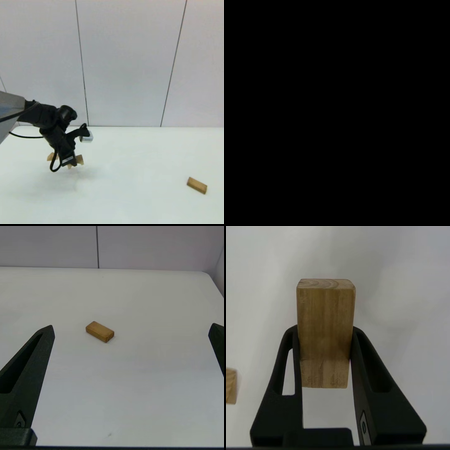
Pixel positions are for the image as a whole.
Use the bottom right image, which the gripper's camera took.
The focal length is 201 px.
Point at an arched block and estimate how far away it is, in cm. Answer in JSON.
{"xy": [325, 332], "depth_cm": 10.8}
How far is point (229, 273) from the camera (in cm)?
17.2
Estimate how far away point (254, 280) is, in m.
0.173
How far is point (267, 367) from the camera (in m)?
0.210
